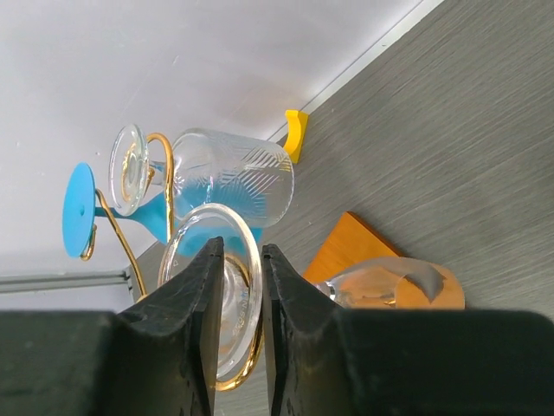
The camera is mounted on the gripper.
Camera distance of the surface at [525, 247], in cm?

Depth: 37.7 cm.

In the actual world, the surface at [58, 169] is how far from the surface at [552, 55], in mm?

Best guess: 610 mm.

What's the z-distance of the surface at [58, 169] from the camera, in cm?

It's roughly 52.7 cm from the lens.

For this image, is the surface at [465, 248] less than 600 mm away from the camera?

Yes.

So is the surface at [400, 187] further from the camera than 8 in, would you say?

Yes.

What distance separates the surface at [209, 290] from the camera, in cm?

9.3 cm, roughly.

